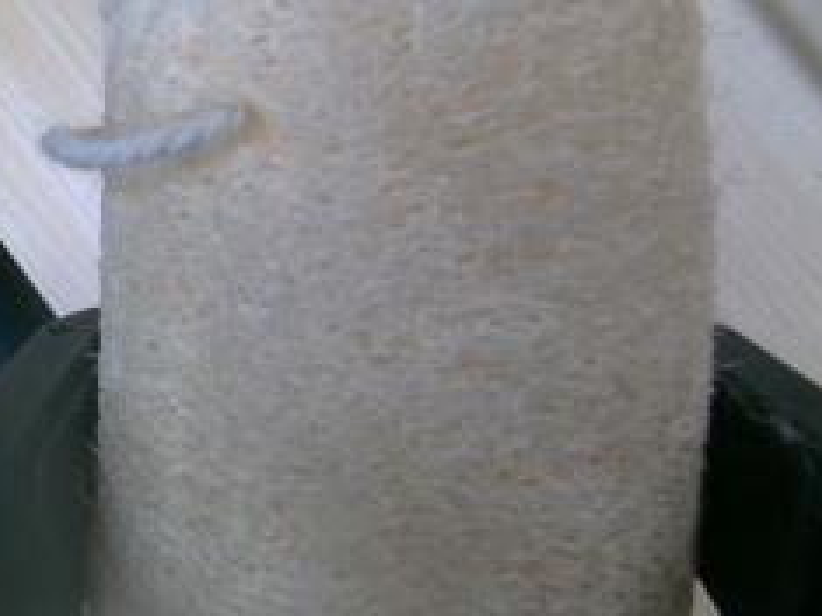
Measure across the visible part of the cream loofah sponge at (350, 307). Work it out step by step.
Real size ≈ 5.4 cm
Endpoints: (103, 307), (711, 307)
Apparent size = 711 − 103 = 608 px
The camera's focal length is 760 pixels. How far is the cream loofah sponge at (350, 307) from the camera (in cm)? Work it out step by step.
Distance from the camera = focal length × real size / apparent size = 760 × 5.4 / 608 = 6.8 cm
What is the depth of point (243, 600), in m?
0.067
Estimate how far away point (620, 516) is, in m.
0.066
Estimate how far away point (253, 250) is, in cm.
6.2
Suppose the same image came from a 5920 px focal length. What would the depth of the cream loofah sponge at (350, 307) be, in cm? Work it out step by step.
Distance from the camera = focal length × real size / apparent size = 5920 × 5.4 / 608 = 52.6 cm
